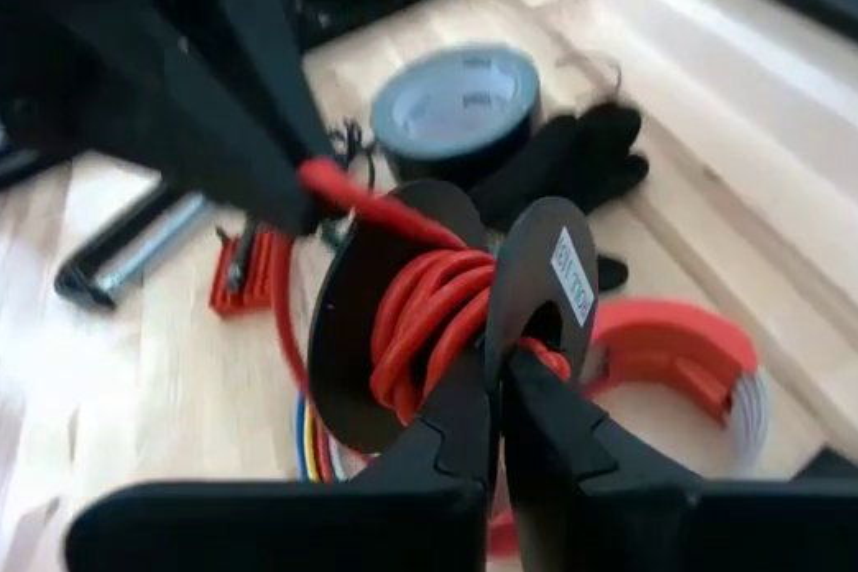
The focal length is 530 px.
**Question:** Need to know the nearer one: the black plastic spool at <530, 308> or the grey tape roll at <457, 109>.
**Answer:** The black plastic spool.

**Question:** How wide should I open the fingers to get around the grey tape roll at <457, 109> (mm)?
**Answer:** 102 millimeters.

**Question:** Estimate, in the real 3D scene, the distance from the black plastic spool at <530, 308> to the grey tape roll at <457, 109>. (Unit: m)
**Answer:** 0.295 meters.

